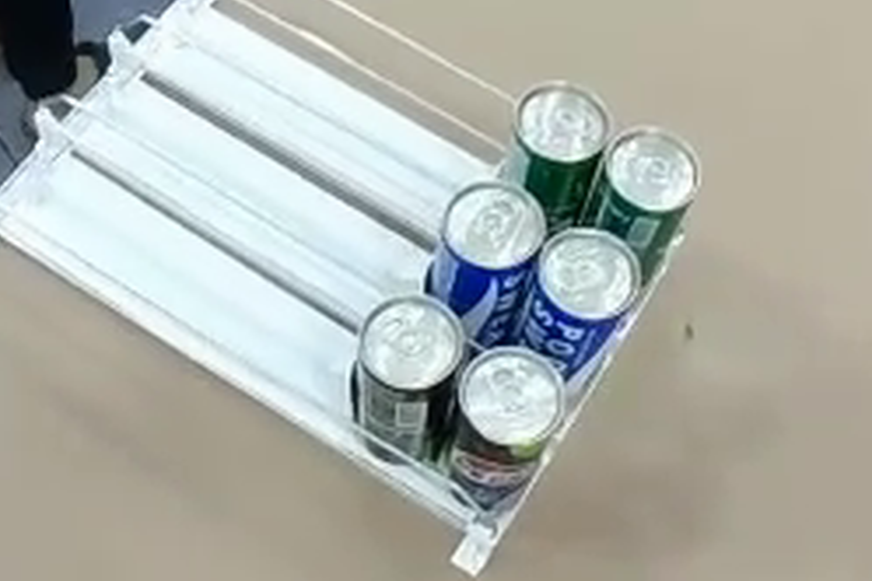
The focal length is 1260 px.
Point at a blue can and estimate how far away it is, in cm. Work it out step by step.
Location: (495, 225)
Endpoints: (438, 250), (529, 275)
Apparent span = √((529 − 438)² + (275 − 250)²) = 94 px
Physical span ≈ 4.7 cm
Depth = focal length × physical span ÷ apparent span = 1260 × 4.7 ÷ 94 = 63.0 cm
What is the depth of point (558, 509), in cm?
72.0
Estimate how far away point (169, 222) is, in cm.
76.1
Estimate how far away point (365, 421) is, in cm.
66.4
